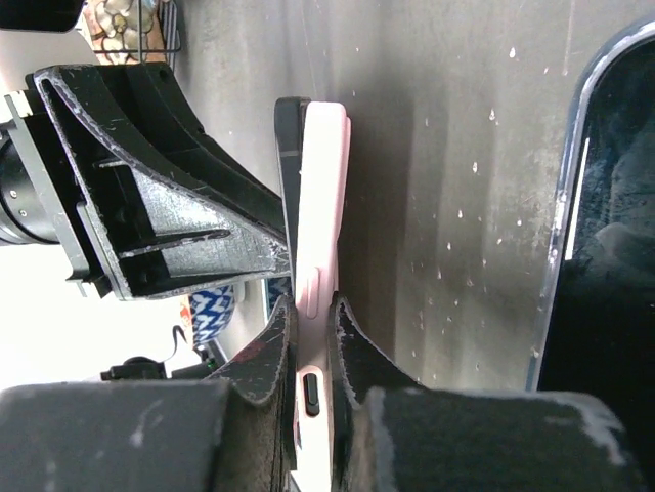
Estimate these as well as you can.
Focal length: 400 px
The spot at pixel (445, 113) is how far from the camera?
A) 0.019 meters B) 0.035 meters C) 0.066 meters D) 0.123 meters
D)
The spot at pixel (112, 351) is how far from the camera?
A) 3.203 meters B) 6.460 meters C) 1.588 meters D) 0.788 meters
D)
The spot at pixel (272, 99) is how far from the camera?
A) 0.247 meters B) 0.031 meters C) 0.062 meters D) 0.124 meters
A)
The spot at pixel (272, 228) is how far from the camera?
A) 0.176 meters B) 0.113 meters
A)
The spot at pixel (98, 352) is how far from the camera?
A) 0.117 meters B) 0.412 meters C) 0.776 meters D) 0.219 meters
C)
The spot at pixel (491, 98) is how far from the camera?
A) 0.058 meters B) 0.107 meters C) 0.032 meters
B)
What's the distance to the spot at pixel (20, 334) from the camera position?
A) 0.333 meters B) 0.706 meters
B)
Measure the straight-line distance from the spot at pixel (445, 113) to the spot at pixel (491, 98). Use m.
0.018 meters
